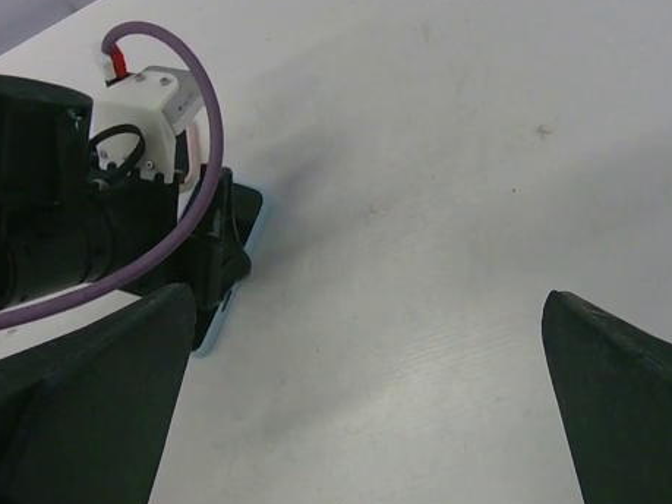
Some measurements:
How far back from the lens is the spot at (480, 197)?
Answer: 0.425 meters
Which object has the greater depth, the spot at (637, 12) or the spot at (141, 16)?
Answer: the spot at (141, 16)
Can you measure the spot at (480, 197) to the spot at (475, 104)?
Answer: 0.078 meters
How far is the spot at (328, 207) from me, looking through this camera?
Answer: 0.474 meters
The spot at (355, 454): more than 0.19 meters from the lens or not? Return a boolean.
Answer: true
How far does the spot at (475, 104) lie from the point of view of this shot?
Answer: 0.446 meters
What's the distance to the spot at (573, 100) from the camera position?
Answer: 0.415 meters
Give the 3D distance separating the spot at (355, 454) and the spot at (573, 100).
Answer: 0.304 meters
